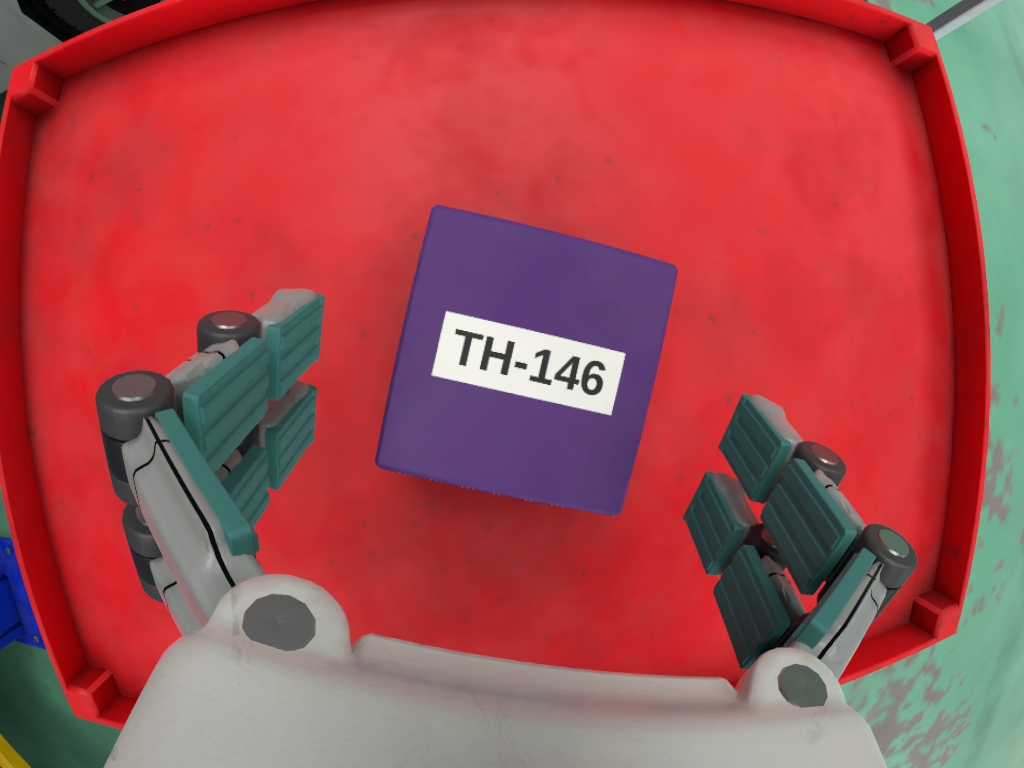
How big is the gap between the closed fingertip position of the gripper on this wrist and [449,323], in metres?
0.037

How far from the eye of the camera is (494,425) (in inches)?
6.38

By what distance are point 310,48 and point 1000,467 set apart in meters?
2.208

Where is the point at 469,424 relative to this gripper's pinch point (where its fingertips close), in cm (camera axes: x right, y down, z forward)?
(-1.6, 0.3, 1.3)

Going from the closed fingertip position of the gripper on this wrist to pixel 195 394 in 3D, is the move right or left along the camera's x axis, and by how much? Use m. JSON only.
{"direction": "left", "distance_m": 0.057}

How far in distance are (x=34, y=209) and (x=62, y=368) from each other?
10.4cm

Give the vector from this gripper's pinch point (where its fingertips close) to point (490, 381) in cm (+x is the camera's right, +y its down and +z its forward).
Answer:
(-1.0, -1.1, 1.2)

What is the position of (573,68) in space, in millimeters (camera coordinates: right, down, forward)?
(31, -160, 233)

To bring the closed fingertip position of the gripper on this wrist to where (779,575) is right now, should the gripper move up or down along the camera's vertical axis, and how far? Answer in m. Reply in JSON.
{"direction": "down", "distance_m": 0.039}

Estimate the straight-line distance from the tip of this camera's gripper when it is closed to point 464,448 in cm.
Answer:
2.5

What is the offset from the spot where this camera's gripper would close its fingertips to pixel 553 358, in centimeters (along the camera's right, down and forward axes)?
(1.0, -1.8, 1.3)

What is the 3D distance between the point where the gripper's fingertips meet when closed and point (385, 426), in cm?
4.4

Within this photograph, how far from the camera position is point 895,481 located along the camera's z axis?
262 millimetres

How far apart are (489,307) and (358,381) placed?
103mm

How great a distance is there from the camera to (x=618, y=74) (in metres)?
0.235

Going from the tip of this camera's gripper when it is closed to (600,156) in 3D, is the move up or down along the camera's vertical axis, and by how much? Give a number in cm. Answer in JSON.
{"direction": "up", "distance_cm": 12.0}

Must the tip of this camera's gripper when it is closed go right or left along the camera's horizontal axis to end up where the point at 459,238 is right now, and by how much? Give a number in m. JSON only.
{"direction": "left", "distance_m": 0.019}

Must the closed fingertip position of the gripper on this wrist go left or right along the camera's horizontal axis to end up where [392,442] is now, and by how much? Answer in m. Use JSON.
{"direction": "left", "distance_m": 0.040}

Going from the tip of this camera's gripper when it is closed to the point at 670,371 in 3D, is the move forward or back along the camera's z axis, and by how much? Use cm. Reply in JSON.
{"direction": "forward", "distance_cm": 9.8}

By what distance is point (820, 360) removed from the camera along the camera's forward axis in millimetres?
252
